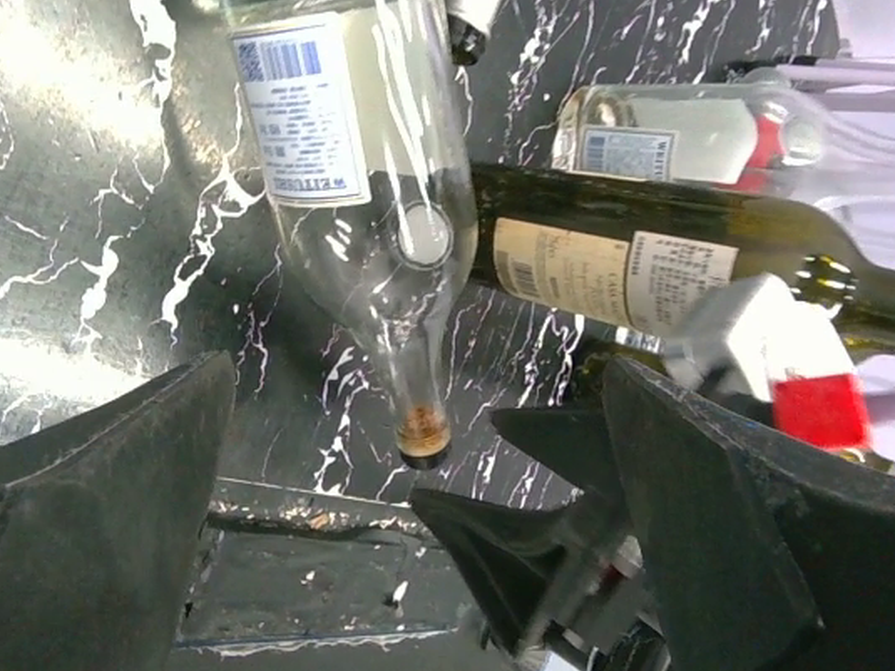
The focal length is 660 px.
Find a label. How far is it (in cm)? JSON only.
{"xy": [291, 66], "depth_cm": 20.1}
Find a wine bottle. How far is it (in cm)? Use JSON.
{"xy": [623, 253], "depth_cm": 30.0}
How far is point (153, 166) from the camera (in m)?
0.268
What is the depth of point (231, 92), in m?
0.285
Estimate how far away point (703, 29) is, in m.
0.585
